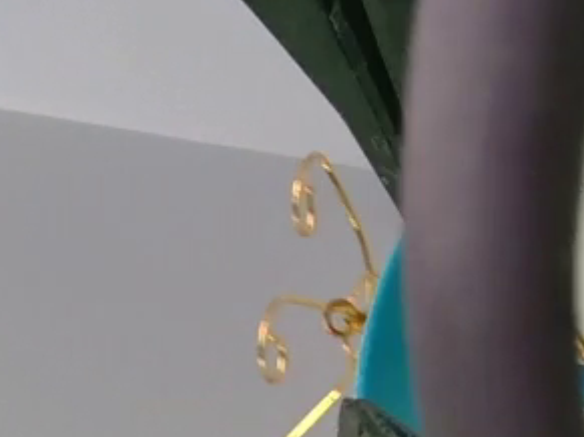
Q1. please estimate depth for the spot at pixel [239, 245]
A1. Roughly 96.3 centimetres.

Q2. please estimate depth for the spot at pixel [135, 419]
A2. Roughly 79.8 centimetres.

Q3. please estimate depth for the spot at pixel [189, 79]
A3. Roughly 95.5 centimetres.

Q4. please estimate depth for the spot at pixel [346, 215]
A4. Roughly 104.9 centimetres.

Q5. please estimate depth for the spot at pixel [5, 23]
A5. Roughly 86.8 centimetres.

